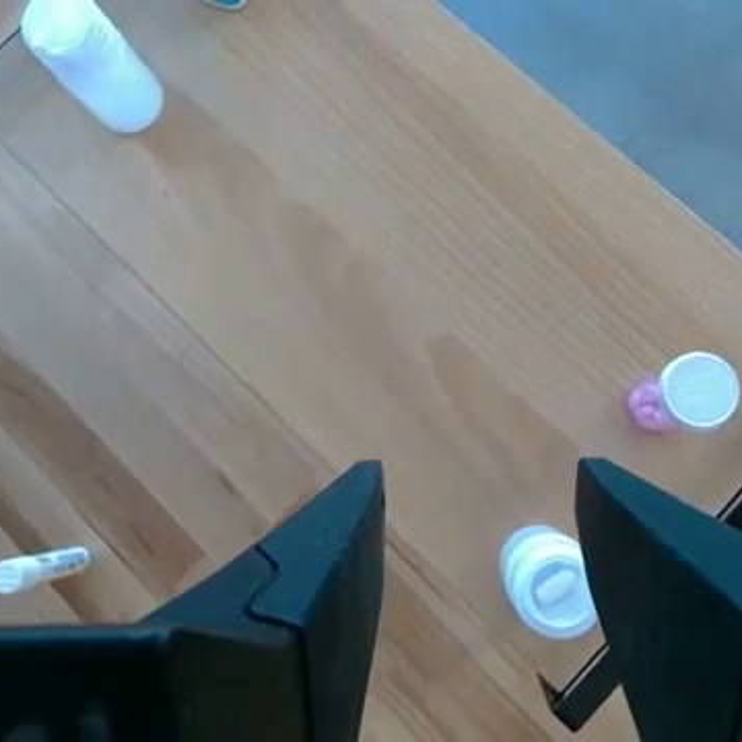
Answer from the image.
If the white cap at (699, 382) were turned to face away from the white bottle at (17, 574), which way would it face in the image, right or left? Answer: right
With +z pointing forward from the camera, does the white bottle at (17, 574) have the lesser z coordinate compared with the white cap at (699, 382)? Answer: no
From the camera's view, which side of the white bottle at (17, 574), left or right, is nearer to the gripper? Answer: right
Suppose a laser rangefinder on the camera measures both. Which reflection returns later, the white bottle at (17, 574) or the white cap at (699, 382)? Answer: the white bottle
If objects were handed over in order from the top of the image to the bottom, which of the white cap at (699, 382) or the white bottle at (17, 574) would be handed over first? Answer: the white cap
